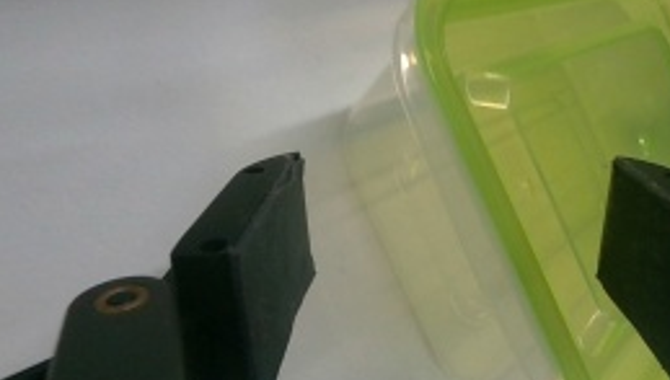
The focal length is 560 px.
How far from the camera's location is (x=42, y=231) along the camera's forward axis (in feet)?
0.351

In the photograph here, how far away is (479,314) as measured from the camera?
0.157 m

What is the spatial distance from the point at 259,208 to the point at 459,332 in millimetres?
89

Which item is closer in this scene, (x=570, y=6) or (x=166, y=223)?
(x=166, y=223)

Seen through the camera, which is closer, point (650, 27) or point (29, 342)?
point (29, 342)

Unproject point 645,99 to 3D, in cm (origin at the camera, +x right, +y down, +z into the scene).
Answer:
(10.2, -3.0, 17.2)

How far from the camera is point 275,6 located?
5.92 inches

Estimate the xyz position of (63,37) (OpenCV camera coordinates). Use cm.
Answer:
(-5.2, -3.0, 11.9)

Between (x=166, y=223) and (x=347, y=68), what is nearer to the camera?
(x=166, y=223)

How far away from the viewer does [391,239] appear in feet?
0.489

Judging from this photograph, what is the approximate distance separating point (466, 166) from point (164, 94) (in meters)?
0.067

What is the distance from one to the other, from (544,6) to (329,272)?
94mm

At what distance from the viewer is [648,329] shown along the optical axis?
0.279 feet

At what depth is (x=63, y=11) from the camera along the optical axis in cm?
12.1

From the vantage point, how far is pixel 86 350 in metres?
0.064

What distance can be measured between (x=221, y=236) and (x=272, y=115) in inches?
2.66

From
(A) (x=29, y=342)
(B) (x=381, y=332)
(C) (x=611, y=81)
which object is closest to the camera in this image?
(A) (x=29, y=342)

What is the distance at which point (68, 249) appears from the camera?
10.8 centimetres

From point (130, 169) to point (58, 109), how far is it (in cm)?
1.6

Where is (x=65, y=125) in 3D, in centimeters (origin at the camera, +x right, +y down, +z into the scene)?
(-5.0, -1.2, 11.5)

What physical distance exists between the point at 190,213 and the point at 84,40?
40 mm

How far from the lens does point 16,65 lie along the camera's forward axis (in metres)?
0.113

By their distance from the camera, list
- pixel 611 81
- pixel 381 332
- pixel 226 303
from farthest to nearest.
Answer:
pixel 611 81 > pixel 381 332 > pixel 226 303
